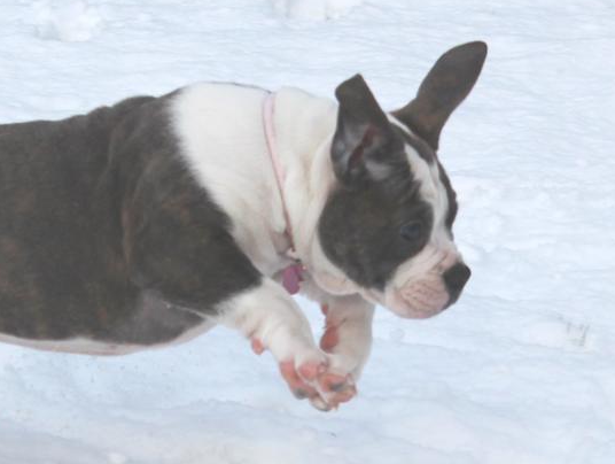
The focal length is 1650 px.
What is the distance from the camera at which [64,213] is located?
11.1 feet

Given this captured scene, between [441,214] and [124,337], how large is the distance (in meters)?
0.72

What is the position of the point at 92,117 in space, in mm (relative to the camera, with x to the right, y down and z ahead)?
(-458, -243, 3500)

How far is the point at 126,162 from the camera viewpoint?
3.33 meters

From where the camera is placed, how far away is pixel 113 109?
11.5 feet

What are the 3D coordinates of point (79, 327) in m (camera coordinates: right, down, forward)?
(-0.47, 0.20, 3.42)

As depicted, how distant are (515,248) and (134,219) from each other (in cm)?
179

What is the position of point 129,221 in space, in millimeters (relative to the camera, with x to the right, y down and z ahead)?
(-356, -22, 3289)

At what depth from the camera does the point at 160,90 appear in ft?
18.5

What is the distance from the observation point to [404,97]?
18.8 feet

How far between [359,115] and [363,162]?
0.38ft

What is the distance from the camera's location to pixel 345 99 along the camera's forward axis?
3027mm

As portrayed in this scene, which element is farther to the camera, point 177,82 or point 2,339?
point 177,82

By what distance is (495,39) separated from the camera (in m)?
6.39

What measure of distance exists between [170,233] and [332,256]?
32cm

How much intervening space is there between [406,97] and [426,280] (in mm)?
2629

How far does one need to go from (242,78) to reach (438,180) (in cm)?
270

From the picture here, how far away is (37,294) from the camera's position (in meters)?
3.41

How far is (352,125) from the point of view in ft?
10.1
